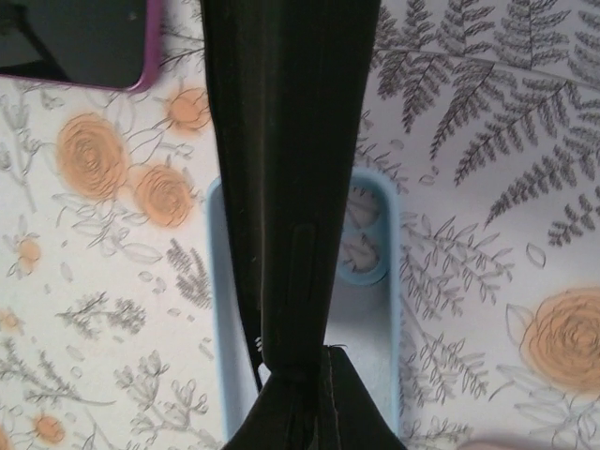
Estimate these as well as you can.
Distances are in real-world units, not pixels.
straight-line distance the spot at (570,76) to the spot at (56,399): 11.1 in
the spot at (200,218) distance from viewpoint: 6.9 in
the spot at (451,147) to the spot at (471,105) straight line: 0.6 in
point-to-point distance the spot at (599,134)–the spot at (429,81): 2.2 in
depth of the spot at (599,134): 5.0 in
